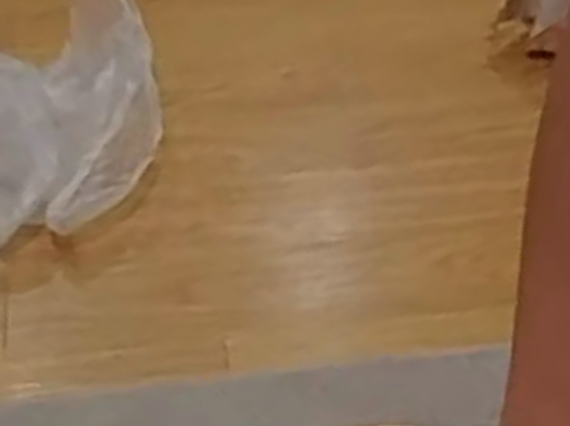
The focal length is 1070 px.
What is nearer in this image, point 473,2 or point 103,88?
point 103,88

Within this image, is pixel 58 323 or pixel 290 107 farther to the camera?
pixel 290 107

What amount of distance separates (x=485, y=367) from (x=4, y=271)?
0.637 m

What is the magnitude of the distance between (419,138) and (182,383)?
1.807 feet

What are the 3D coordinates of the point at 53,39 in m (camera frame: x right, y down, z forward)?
(-0.381, -0.283, 1.805)

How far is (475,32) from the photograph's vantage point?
1.782 meters

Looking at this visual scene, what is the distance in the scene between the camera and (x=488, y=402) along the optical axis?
1252mm

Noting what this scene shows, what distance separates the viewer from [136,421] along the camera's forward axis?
123.7 cm

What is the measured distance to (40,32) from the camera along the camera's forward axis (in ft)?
5.917

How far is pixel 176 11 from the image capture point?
1.768 metres

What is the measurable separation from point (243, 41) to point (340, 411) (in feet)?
2.303

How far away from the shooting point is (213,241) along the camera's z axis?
1.439 metres

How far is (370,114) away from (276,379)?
0.515 meters

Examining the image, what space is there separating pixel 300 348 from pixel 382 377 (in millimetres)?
109

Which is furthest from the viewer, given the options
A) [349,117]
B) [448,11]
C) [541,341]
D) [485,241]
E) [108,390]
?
[448,11]

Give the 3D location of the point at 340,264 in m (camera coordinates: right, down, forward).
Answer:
(0.074, 0.068, 1.413)

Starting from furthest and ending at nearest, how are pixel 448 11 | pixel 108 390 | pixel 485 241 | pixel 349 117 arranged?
pixel 448 11 > pixel 349 117 > pixel 485 241 > pixel 108 390

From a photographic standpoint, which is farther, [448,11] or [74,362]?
[448,11]

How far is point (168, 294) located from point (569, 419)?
3.120 feet

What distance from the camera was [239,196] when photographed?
1.503m

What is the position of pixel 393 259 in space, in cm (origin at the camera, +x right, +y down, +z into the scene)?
(14.3, 6.1, 141.5)

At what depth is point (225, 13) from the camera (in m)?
1.776

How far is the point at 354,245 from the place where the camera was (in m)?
1.437
